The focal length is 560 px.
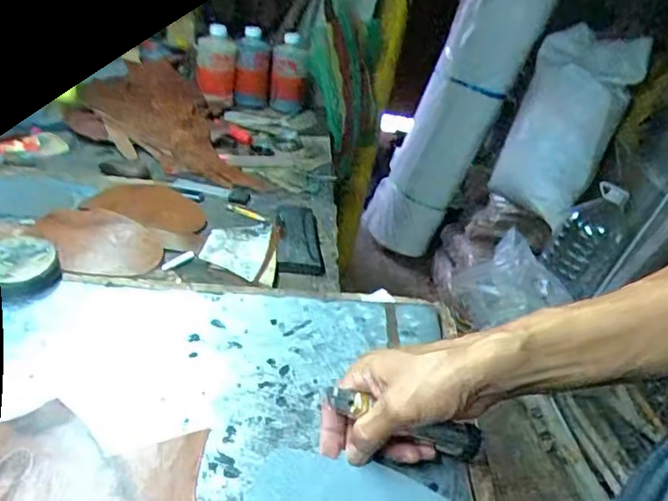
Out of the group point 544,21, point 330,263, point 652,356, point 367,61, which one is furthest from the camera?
point 544,21

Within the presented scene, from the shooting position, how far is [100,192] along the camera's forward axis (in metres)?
0.740

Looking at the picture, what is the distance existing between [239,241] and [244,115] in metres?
0.487

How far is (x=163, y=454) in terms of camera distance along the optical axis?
0.410 m

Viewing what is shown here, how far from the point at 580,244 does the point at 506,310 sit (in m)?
0.302

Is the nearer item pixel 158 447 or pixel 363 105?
pixel 158 447

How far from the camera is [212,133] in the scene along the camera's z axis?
0.951 m

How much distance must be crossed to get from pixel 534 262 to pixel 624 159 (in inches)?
16.94

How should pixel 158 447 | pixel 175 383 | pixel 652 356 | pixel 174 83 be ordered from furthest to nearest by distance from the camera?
pixel 174 83 > pixel 175 383 > pixel 158 447 > pixel 652 356

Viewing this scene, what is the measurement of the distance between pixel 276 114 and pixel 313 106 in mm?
84

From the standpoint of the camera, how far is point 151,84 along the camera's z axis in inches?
38.01

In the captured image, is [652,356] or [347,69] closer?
[652,356]

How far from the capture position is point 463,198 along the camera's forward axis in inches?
96.92

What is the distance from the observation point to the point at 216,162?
90.2 cm

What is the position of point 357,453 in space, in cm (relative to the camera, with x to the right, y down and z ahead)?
(1.7, 14.5, 39.9)

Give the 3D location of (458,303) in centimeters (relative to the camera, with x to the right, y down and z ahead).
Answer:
(39.4, 16.8, 177.3)

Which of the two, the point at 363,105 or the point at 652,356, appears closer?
the point at 652,356

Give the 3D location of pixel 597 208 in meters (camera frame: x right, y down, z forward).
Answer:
(0.795, -0.126, 1.686)

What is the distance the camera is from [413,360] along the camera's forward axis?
0.385 m

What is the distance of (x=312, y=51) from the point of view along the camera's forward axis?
106.6cm

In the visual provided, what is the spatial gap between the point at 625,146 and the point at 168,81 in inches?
54.76

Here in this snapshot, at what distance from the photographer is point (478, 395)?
380mm

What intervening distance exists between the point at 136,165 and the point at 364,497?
0.607 metres
